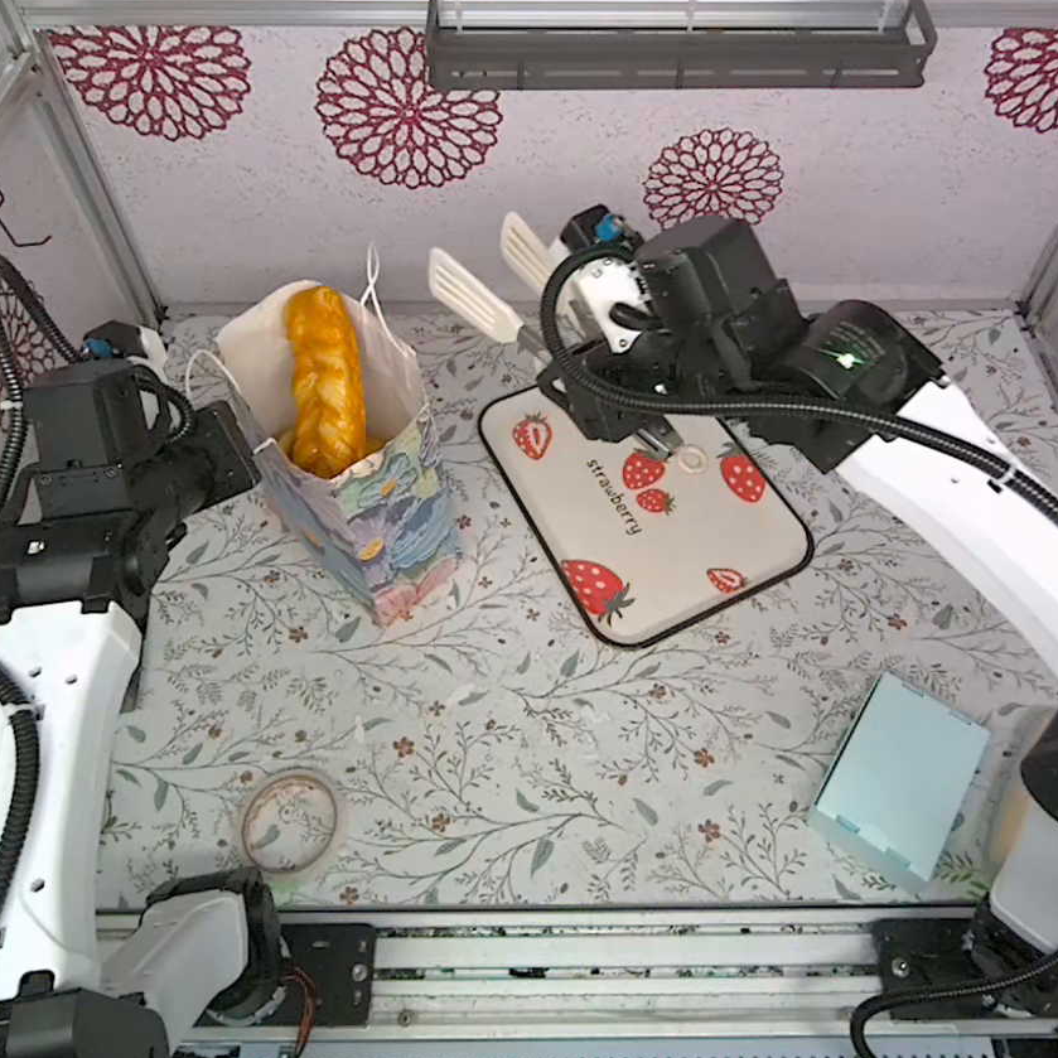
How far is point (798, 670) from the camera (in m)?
0.930
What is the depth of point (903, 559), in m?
1.010
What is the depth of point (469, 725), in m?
0.892
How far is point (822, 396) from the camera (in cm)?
47.7
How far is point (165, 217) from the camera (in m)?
1.168
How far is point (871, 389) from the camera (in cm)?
47.8
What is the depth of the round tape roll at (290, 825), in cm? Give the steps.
Physical size ≈ 8.7 cm
Opposite edges: (241, 825), (338, 825)
Size in pixels = 338 − 241 = 97 px
Focal length ≈ 940 px
Distance = focal length × physical size / size in pixels = 940 × 8.7 / 97 = 84.3 cm
